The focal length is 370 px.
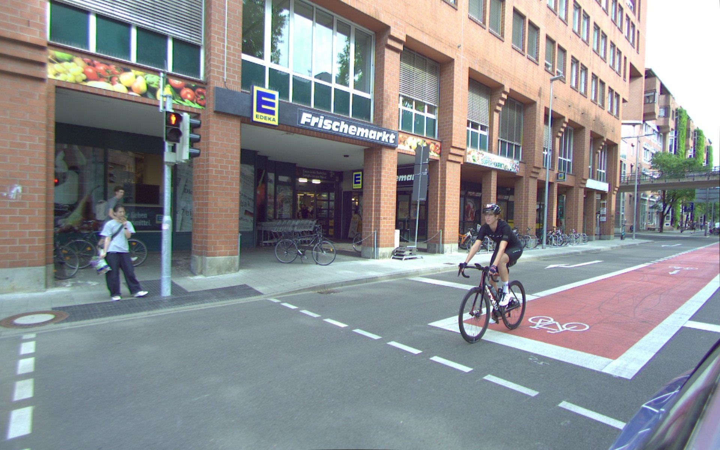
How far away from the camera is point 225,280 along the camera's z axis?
821cm

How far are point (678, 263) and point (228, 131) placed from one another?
52.9ft

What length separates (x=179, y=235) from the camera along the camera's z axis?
12194 millimetres

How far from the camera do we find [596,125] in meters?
25.3

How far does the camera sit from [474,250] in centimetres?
496

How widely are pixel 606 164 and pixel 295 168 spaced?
1025 inches

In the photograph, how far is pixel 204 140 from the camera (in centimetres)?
880

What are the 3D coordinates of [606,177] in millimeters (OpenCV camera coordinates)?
(20003, -3329, 29610)

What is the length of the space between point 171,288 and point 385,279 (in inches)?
189

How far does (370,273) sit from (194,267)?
14.0 feet

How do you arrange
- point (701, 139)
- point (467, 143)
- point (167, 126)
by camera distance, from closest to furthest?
point (167, 126) < point (467, 143) < point (701, 139)

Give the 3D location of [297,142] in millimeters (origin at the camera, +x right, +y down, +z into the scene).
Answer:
(-1912, -2485, 12257)

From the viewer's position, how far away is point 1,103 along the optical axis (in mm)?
6330

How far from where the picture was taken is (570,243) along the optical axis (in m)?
21.8

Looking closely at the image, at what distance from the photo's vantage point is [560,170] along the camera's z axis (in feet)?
73.7

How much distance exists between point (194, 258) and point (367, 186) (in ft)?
19.8

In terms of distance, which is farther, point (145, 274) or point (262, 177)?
point (262, 177)

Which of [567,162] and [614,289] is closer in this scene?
[614,289]

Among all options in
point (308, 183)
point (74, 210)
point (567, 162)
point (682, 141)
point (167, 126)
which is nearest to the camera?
point (167, 126)

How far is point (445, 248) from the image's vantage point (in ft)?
48.6

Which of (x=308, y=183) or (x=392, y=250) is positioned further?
(x=308, y=183)

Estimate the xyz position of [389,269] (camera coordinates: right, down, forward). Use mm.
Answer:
(940, 1272, 10175)

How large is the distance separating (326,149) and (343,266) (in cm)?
482
